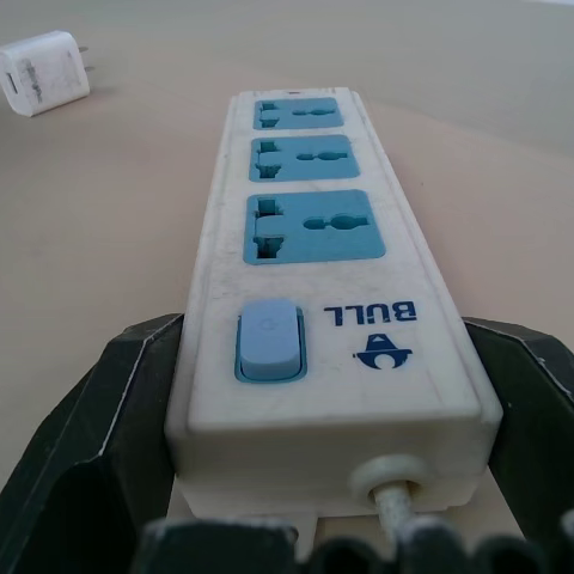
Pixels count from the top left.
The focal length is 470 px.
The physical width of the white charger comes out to 0.05 m.
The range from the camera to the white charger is 0.29 m.
